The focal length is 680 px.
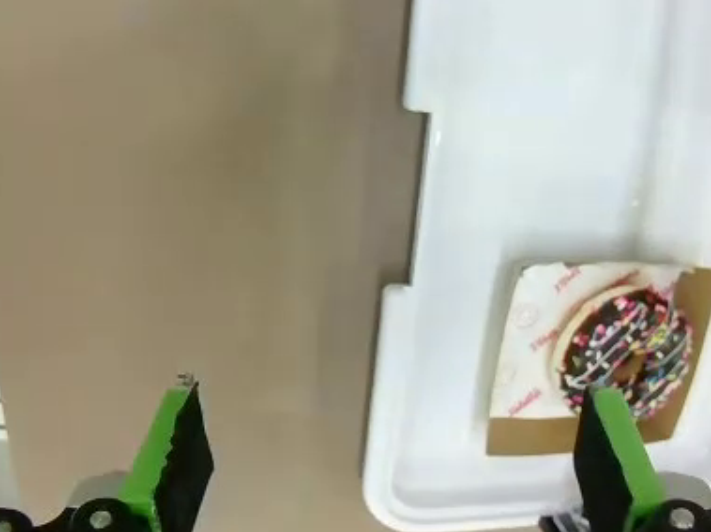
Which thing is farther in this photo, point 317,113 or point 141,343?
point 141,343

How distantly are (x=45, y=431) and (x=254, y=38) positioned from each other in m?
0.284

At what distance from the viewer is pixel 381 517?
431mm

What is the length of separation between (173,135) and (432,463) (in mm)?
264

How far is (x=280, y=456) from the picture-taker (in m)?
0.437

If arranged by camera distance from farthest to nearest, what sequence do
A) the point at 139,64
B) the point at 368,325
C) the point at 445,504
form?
the point at 445,504 → the point at 368,325 → the point at 139,64

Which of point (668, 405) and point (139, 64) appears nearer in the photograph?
point (139, 64)

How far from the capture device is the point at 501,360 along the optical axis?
41.2 cm

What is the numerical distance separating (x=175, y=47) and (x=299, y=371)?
8.07 inches

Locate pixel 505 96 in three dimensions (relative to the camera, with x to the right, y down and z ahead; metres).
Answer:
(0.084, -0.094, 0.364)

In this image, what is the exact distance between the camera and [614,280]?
15.48 inches

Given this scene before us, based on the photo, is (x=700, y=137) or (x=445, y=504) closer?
(x=700, y=137)

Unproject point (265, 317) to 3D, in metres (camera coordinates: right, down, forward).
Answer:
(-0.053, 0.031, 0.401)

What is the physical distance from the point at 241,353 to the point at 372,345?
8.0 cm

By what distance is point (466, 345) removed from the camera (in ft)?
1.357

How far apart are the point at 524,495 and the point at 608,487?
35.7 cm

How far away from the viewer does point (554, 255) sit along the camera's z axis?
0.402 m

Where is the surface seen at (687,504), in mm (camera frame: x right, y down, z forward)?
(54, 40, 97)

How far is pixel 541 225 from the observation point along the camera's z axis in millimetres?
394

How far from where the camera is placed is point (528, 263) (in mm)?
401

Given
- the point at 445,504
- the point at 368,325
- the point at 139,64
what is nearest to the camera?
the point at 139,64

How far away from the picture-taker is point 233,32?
1.123ft

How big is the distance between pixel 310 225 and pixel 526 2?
0.174 metres
